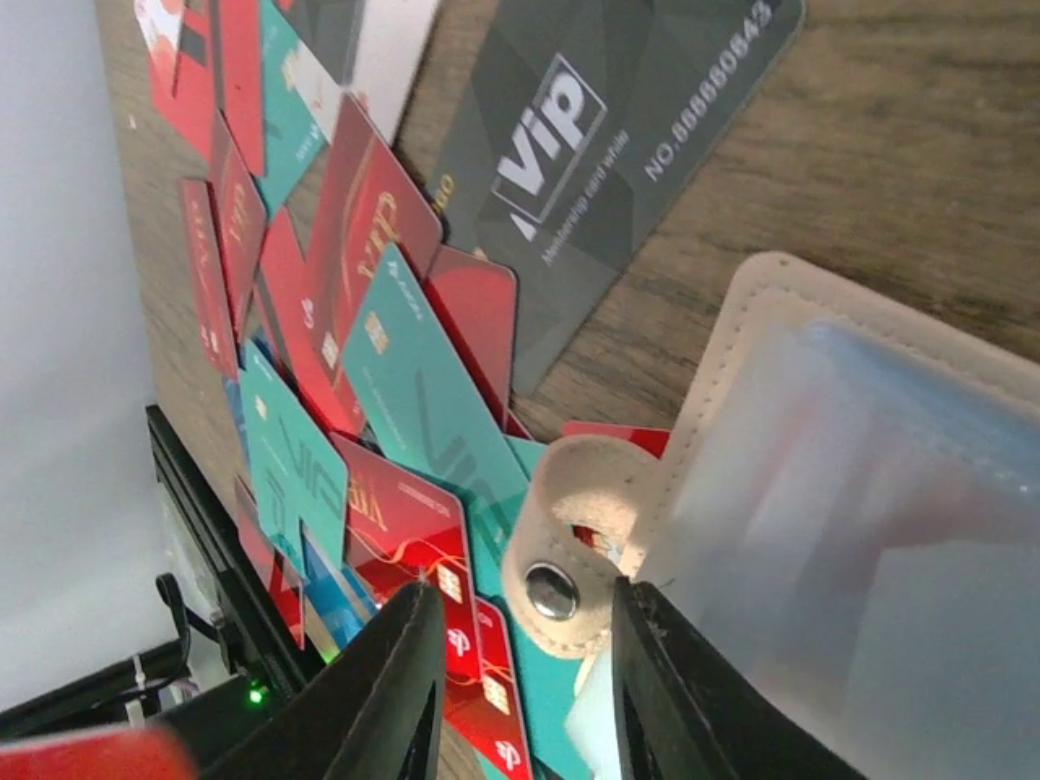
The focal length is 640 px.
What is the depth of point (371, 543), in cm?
21.1
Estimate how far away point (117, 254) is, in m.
0.47
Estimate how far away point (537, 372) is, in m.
0.13
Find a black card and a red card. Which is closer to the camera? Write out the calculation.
Black card: at (597, 101), depth ≈ 10.5 cm
Red card: at (197, 207), depth ≈ 28.6 cm
Comparison: 10.5 < 28.6
Closer: black card
